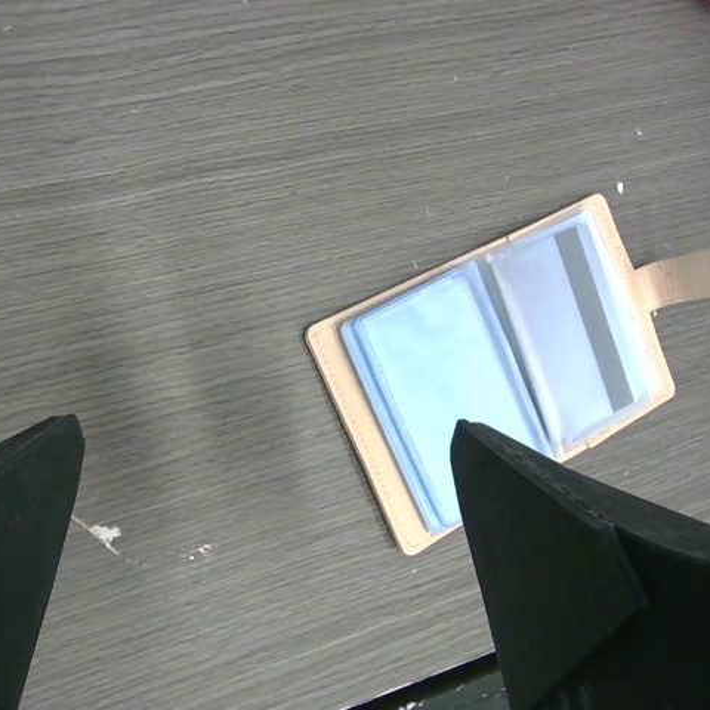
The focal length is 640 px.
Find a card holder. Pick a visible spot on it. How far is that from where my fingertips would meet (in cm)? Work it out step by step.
Where the fingertips would meet: at (262, 435), depth: about 14.9 cm
Card holder: at (509, 343), depth: about 27.7 cm
Ahead = object depth - fingertip depth = 27.7 - 14.9 = 12.8 cm
Right of the fingertips: about 10.4 cm
Down from the fingertips: about -2.4 cm
Total distance = sqrt(ahead^2 + right^2 + down^2) = sqrt(12.8^2 + 10.4^2 + (-2.4)^2) = 16.7 cm
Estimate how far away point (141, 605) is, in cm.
24.4
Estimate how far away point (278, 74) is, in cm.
26.1
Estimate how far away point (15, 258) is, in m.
0.235
